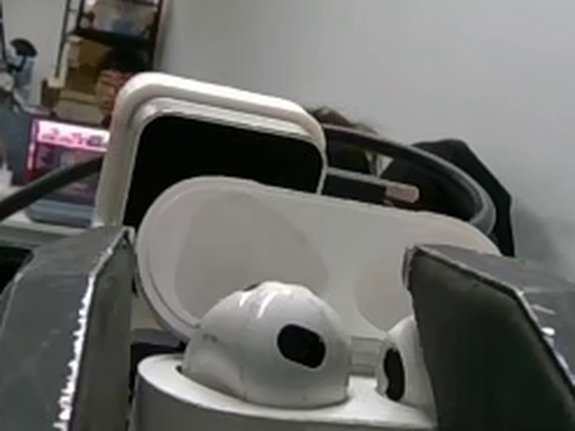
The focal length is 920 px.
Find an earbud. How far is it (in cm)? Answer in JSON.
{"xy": [271, 345], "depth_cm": 10.9}
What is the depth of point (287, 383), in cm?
10.8
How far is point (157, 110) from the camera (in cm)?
17.7
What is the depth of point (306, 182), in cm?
19.4
